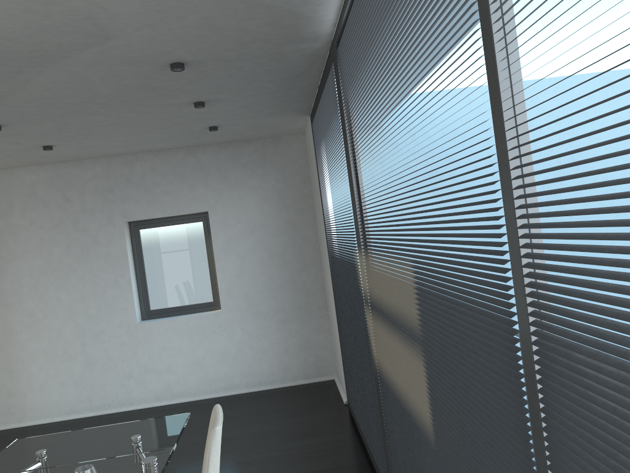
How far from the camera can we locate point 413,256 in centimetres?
188

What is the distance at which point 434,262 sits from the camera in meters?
1.74

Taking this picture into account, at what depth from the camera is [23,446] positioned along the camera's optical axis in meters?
2.83

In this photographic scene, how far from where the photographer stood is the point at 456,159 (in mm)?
1416

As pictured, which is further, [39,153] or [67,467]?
[39,153]

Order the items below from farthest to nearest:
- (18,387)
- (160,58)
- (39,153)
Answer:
(18,387)
(39,153)
(160,58)

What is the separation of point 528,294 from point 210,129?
4.29 meters

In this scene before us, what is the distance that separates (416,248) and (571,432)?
1059mm

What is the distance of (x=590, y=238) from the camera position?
80 centimetres

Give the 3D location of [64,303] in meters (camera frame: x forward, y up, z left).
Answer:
(5.77, -0.71, 2.65)

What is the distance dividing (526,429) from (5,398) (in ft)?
19.8

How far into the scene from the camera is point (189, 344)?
5.87 m

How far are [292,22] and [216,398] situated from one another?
427cm

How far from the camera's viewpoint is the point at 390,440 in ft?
9.41

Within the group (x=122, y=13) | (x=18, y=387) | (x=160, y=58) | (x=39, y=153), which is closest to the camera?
(x=122, y=13)

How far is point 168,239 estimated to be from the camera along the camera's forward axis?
6059 millimetres

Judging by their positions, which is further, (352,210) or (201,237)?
(201,237)

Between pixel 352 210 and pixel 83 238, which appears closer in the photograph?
pixel 352 210

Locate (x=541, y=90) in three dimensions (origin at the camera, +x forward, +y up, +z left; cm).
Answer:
(90, 24, -37)

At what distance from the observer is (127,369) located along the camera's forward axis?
229 inches

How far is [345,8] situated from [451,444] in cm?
194

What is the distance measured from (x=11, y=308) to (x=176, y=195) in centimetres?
208

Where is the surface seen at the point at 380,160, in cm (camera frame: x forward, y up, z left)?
(235, 33, -28)
